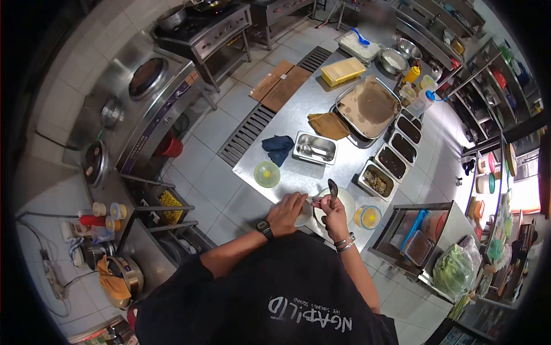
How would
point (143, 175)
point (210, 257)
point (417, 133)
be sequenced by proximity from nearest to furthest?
point (210, 257) < point (417, 133) < point (143, 175)

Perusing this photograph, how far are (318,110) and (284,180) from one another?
37.7 centimetres

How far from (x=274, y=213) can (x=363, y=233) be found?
0.45 m

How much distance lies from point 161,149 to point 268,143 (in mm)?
1064

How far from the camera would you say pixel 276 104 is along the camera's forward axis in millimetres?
1622

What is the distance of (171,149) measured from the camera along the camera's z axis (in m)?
1.37

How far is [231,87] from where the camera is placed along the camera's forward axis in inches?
64.34

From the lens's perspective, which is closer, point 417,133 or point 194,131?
point 417,133

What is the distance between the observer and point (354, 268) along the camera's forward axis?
395mm

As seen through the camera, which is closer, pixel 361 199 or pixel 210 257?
pixel 210 257

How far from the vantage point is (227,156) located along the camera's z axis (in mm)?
1547

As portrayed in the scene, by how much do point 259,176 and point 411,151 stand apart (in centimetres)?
70.3

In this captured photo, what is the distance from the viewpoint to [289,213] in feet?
1.67

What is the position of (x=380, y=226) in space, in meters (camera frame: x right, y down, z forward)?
(0.900, 0.486, 1.383)

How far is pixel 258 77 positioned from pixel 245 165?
130.2 centimetres

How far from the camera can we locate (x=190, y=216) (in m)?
1.44

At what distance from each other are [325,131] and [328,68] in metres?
0.36

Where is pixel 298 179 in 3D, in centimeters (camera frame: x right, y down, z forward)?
(7.0, 2.4, 74.7)

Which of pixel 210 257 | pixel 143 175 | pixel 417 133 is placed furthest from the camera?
pixel 143 175

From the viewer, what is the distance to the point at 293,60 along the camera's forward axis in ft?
5.37

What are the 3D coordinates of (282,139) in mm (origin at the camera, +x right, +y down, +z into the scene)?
(0, -145, 752)

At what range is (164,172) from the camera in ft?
4.84

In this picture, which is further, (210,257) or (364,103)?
(364,103)
